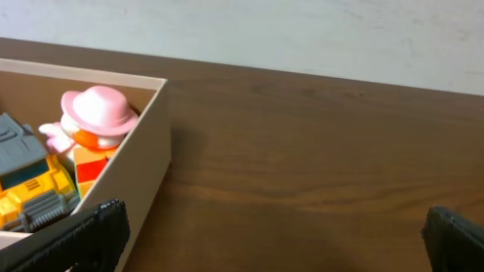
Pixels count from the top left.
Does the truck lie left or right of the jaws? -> From what I can see, left.
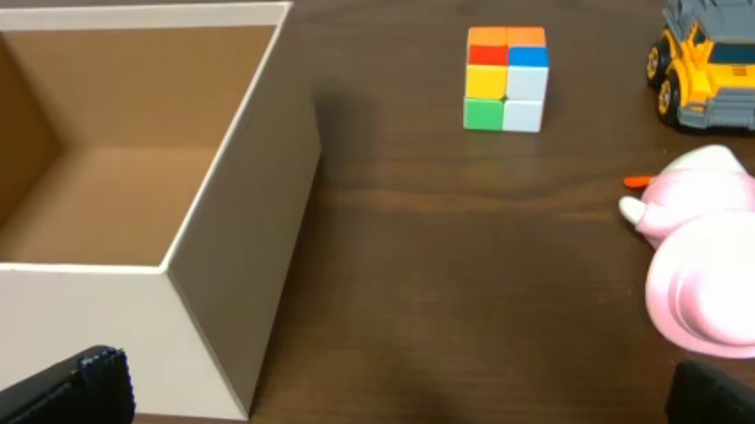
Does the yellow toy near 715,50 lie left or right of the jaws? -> From what I can see, right.
